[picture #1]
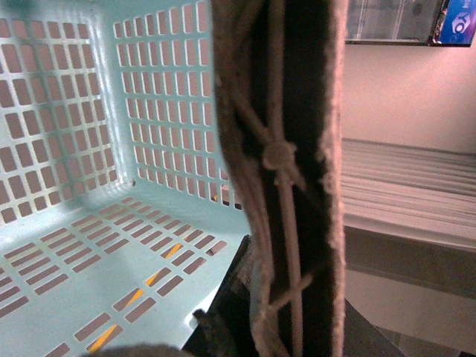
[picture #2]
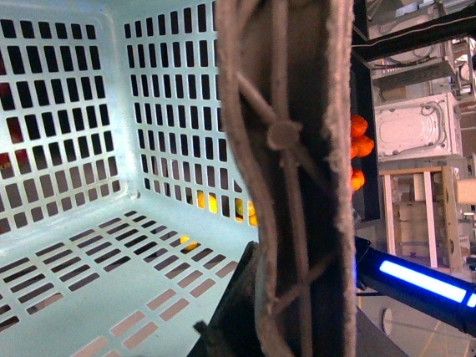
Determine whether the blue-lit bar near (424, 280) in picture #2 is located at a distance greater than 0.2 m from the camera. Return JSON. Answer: {"answer": true}
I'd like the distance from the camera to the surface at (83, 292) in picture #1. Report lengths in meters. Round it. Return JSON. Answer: {"answer_m": 0.24}
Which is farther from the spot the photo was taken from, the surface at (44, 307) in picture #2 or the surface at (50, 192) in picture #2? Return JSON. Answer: {"answer": "surface at (50, 192) in picture #2"}
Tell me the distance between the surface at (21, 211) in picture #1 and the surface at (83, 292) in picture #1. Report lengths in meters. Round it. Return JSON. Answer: {"answer_m": 0.11}
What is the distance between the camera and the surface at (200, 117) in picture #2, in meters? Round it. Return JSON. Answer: {"answer_m": 0.28}
